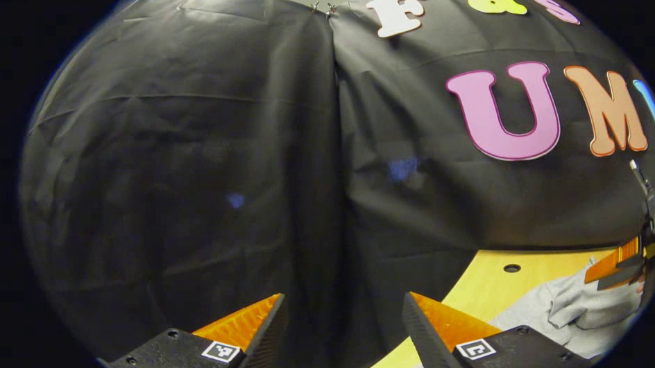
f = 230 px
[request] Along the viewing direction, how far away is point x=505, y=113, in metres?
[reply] 0.438
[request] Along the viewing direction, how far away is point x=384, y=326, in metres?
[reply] 0.667
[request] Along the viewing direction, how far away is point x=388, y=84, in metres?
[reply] 0.646
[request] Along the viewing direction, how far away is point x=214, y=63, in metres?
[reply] 0.398
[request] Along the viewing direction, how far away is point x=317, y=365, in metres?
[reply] 0.454
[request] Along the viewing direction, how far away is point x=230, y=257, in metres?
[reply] 0.381
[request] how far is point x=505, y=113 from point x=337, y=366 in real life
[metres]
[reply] 1.053
